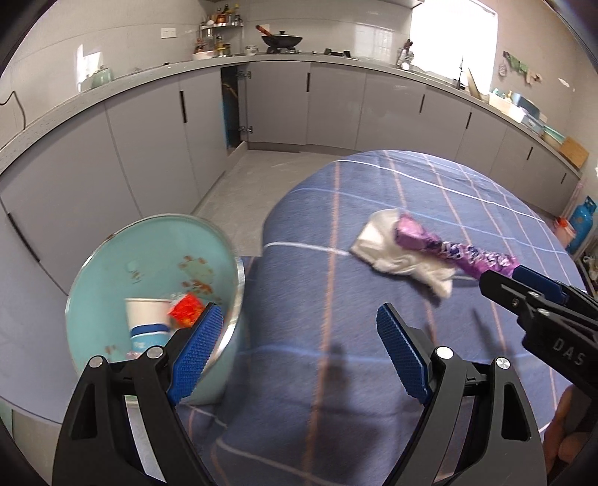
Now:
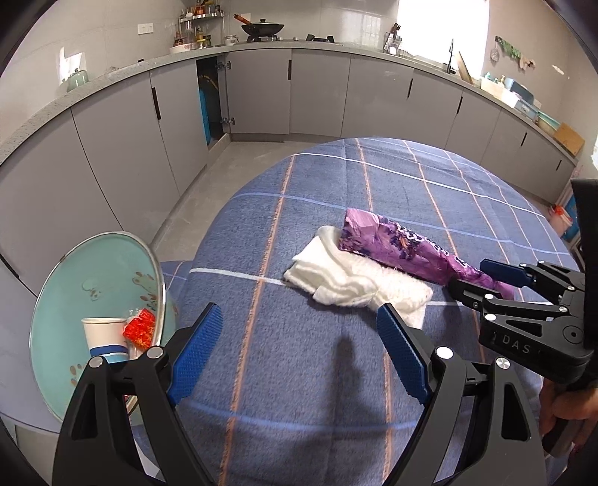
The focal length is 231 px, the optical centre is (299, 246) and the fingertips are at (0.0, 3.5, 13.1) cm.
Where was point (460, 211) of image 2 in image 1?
[472, 213]
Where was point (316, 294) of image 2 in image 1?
[375, 263]
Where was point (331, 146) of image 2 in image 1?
[365, 155]
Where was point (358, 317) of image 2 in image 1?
[405, 283]
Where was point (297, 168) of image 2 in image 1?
[343, 171]
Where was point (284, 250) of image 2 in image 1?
[346, 231]
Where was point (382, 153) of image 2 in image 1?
[407, 164]
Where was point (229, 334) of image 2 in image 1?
[313, 290]
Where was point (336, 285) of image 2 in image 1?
[391, 258]
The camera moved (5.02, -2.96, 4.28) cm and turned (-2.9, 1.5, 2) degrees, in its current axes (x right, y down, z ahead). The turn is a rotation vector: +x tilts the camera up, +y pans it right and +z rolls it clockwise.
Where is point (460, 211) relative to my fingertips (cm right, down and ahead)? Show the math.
Match in image 1: (472, 213)
Lens distortion: too large to triangulate
Depth ≈ 23.7 cm
Right of the camera ≈ 20.3 cm
Down from the camera ≈ -4.3 cm
Offset = (right, down, depth) − fingertips = (20.3, -4.3, 23.7) − (0.0, 3.5, 13.1) = (20.3, -7.8, 10.6) cm
Between the fingers? no
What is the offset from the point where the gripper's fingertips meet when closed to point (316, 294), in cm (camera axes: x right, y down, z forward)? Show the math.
Match in image 1: (375, 263)
Lens distortion: too large to triangulate
Depth ≈ 14.5 cm
Right of the camera = (x − centre x) × depth / focal length = (316 − 299) × 14.5 / 231 = 1.1 cm
Down from the camera = (y − centre y) × depth / focal length = (294 − 246) × 14.5 / 231 = 3.0 cm
Offset = (right, down, depth) − fingertips = (1.1, 3.0, 14.5) − (0.0, 3.5, 13.1) = (1.1, -0.5, 1.4) cm
Between the fingers? maybe
